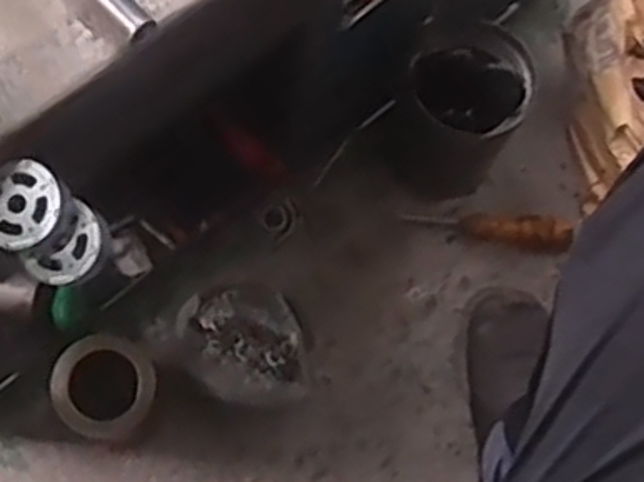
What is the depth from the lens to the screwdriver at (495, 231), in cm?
99.3
